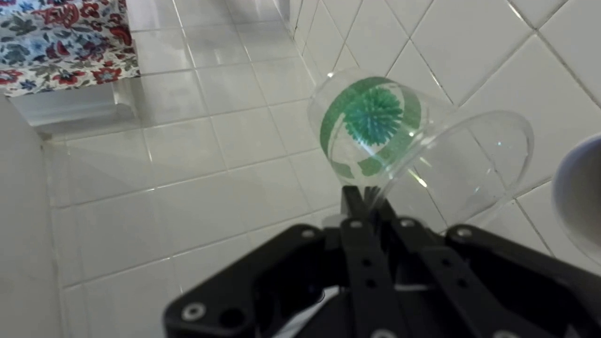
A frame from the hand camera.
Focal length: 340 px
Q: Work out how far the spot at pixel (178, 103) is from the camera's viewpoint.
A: Approx. 63 centimeters
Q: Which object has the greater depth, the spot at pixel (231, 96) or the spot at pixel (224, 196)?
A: The spot at pixel (231, 96)
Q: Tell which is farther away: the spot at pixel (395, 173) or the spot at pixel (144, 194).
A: The spot at pixel (144, 194)
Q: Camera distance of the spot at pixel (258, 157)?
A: Approx. 61 centimeters
